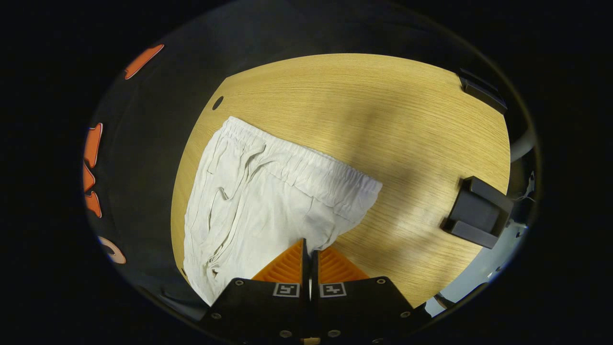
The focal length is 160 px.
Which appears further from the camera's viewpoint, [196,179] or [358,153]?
[196,179]

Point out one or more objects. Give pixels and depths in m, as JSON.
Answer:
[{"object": "trousers", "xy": [258, 201], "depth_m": 0.186}, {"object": "elastic waistband", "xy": [307, 165], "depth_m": 0.164}, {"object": "counter", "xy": [383, 106], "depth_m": 0.139}]

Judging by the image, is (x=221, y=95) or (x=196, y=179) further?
(x=221, y=95)

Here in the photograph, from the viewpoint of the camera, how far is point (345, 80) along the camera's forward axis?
0.552 feet

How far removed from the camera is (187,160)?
0.385 metres

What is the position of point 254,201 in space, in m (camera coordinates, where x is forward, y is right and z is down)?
(0.190, -0.070, 0.037)

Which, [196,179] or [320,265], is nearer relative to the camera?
[320,265]

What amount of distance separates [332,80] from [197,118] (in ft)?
1.759

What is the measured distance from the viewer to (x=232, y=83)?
36.2 cm

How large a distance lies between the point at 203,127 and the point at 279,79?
0.302 metres

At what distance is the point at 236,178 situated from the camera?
0.217 m

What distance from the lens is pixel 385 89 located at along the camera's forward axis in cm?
14.0

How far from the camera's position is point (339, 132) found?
15.9cm

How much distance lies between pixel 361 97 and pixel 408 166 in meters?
0.107

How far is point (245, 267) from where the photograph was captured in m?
0.170

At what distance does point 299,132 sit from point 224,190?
163mm

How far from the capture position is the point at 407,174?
0.117 meters

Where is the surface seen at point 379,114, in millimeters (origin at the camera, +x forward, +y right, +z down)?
(140, 77, -75)
